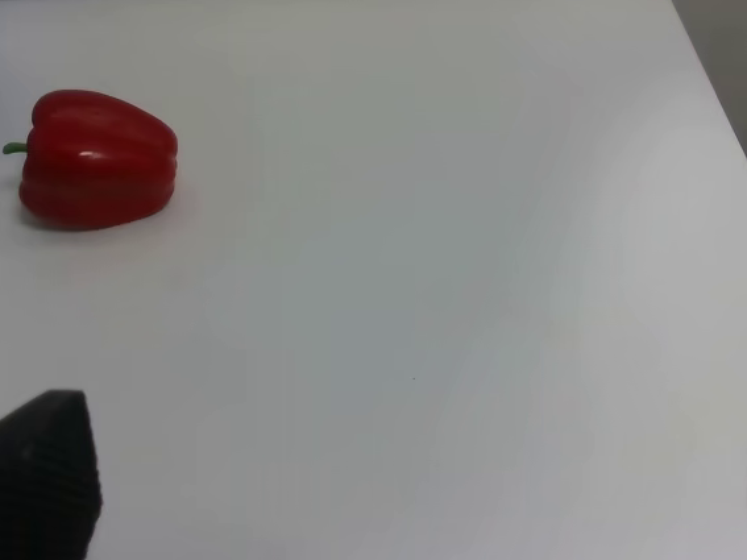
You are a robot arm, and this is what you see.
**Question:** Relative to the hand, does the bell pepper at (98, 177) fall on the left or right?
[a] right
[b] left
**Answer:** [b] left

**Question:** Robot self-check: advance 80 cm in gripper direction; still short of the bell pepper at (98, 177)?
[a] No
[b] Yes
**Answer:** [a] No

